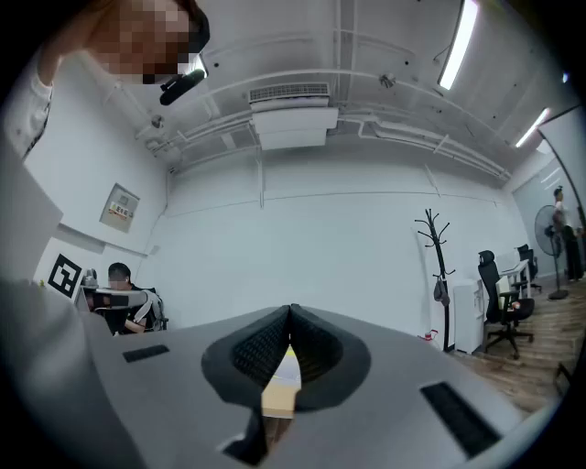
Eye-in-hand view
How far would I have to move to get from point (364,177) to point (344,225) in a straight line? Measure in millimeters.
As the crow flies, point (364,177) to point (344,225) is 771 millimeters.

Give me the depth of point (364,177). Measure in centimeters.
Point (364,177) sits 157 centimeters from the camera.

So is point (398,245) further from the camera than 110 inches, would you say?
Nope

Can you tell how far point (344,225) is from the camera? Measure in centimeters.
The distance between the lens and point (344,225) is 139 centimeters.

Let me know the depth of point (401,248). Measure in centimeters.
The range from the camera to point (401,248) is 124 centimeters.

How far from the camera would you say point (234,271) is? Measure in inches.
Seen from the camera, point (234,271) lies at a depth of 53 inches.

